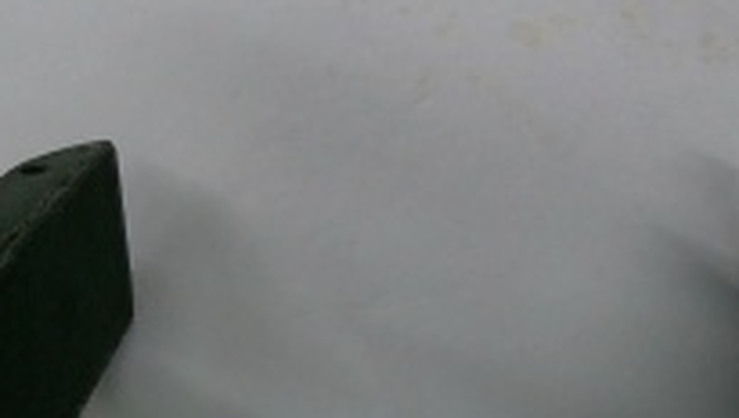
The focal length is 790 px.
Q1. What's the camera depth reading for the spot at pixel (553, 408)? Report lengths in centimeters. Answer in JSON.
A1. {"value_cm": 9.7}

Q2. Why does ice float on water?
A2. Ice floats because it is less dense than liquid water.

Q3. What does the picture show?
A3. A blurry, plain grey-white surface fills most of the view, with a dark, angular piece, probably part of the gripper, at one edge.

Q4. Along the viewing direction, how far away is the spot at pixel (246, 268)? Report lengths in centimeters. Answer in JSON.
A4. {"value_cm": 10.4}

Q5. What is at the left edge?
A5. It is a dark, blocky piece with a slanted top, likely one of the gripper's fingers.

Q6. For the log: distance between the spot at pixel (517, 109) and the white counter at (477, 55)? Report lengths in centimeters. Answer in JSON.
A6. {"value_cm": 1.1}

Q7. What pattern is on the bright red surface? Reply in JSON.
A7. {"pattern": null, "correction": "The surface is grey-white, not bright red, and is mostly plain with a few faint yellowish marks."}

